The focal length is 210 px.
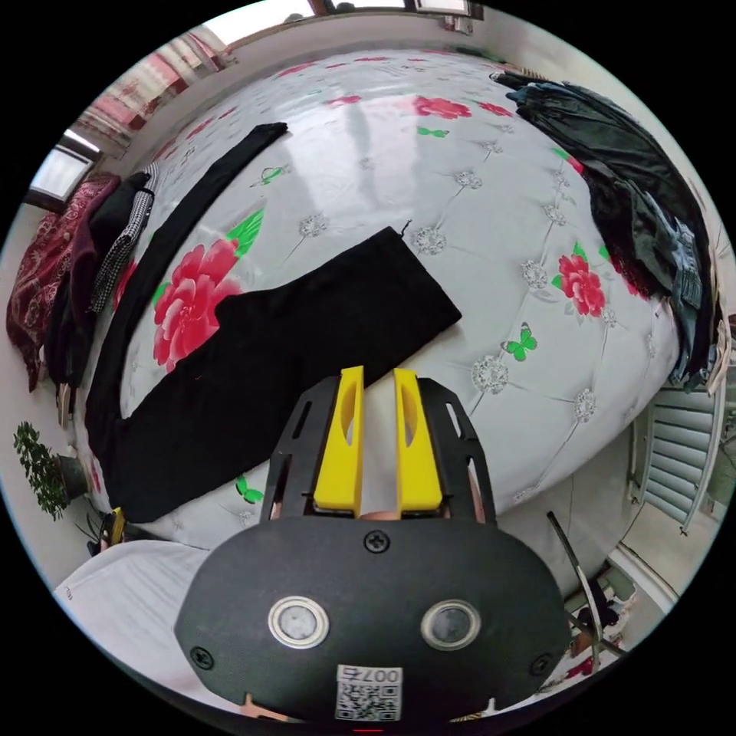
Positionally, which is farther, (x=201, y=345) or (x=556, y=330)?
(x=201, y=345)

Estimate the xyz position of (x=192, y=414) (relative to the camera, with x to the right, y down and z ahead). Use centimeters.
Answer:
(-23.5, 5.1, 22.6)

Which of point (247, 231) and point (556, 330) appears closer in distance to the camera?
point (556, 330)

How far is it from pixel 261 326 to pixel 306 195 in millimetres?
191

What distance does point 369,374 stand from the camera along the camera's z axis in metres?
0.199

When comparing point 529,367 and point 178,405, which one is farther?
point 178,405

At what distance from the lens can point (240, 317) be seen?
0.715 ft

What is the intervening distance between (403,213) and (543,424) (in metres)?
0.278

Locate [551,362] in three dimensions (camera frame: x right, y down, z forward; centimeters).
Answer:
(19.5, -1.4, 18.0)

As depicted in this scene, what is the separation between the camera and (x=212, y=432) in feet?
0.723

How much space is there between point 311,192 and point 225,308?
192 millimetres

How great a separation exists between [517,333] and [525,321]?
0.69 inches

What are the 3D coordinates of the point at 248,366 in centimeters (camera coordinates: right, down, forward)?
(-13.3, -1.0, 21.5)

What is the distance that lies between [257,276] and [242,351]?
0.094 meters

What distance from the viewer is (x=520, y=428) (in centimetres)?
18.2

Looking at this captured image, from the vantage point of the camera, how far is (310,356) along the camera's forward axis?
208 mm

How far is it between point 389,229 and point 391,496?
279mm

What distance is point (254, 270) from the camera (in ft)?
0.741

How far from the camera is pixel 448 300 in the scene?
0.634 ft

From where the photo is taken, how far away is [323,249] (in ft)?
0.701

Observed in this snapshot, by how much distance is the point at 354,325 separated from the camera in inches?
8.00
